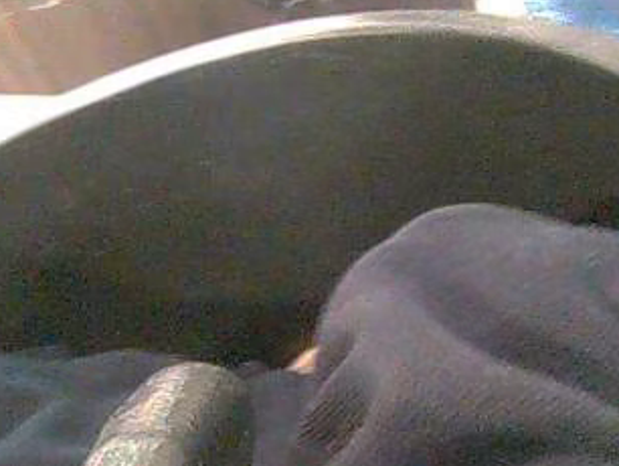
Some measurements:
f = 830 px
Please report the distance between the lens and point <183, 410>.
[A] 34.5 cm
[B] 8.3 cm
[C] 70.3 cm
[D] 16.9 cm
[B]
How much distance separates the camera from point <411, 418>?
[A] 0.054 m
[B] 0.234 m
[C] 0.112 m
[C]
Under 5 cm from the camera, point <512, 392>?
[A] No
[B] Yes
[A]
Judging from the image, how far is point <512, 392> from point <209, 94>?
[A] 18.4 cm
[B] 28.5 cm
[A]
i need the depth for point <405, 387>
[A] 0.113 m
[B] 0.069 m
[A]
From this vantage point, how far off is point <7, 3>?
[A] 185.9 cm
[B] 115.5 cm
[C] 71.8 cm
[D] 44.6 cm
[C]
